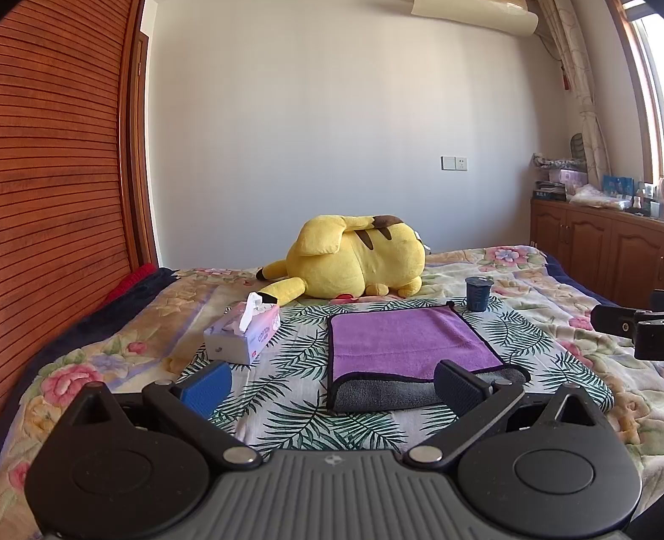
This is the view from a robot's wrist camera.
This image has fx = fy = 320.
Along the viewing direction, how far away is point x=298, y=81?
Around 162.6 cm.
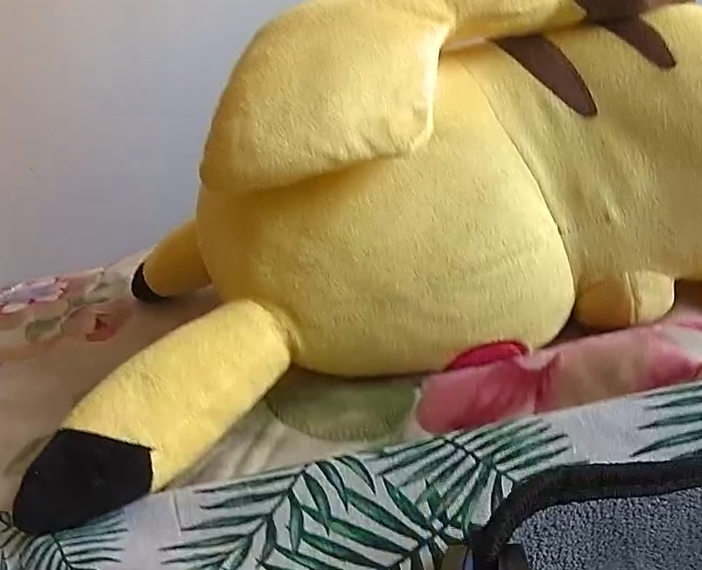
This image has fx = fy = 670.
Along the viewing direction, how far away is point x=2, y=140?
Around 139.6 cm.
